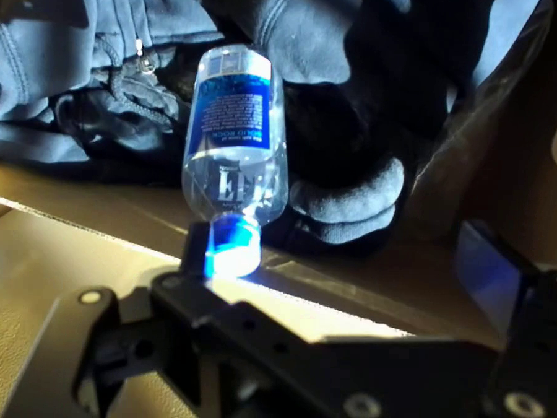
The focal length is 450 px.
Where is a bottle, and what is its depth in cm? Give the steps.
Position in the image: (235, 178)
Endpoints: (184, 160), (286, 160)
Size in the image = 286 - 184 = 102 px
Real size ≈ 6.2 cm
Depth = focal length × real size / size in the image = 450 × 6.2 / 102 = 27.4 cm
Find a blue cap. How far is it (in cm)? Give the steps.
Position in the image: (235, 234)
Endpoints: (232, 277), (234, 214)
Size in the image = √((234 - 232)² + (277 - 214)²) = 63 px
Real size ≈ 3.6 cm
Depth = focal length × real size / size in the image = 450 × 3.6 / 63 = 25.7 cm
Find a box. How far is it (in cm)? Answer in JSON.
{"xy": [397, 288], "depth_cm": 29.9}
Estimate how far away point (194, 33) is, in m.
0.346
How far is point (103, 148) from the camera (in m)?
0.348
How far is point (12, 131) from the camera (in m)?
0.304
